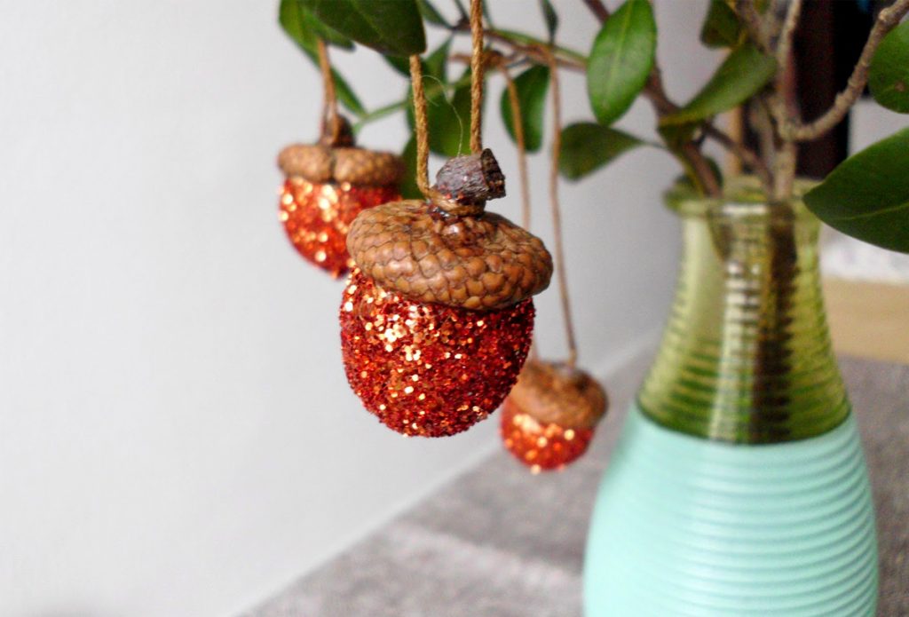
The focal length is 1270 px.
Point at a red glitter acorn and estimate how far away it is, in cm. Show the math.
Location: (441, 303)
Endpoints: (411, 433), (474, 155)
Apparent size = sqrt((474 - 411)**2 + (433 - 155)**2) = 285 px
Real size ~ 4.1 cm
Distance from the camera = focal length * real size / apparent size = 1270 * 4.1 / 285 = 18.3 cm
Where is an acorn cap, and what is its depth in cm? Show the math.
Location: (449, 257)
Endpoints: (347, 236), (551, 274)
Apparent size = sqrt((551 - 347)**2 + (274 - 236)**2) = 208 px
Real size ~ 2.9 cm
Distance from the camera = focal length * real size / apparent size = 1270 * 2.9 / 208 = 17.7 cm
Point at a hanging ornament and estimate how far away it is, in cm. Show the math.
Location: (551, 388)
Endpoints: (543, 50), (555, 468)
Apparent size = sqrt((555 - 543)**2 + (468 - 50)**2) = 418 px
Real size ~ 7.9 cm
Distance from the camera = focal length * real size / apparent size = 1270 * 7.9 / 418 = 24.0 cm
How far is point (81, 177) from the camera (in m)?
0.315
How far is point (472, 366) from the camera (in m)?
0.184
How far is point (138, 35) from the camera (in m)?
0.322
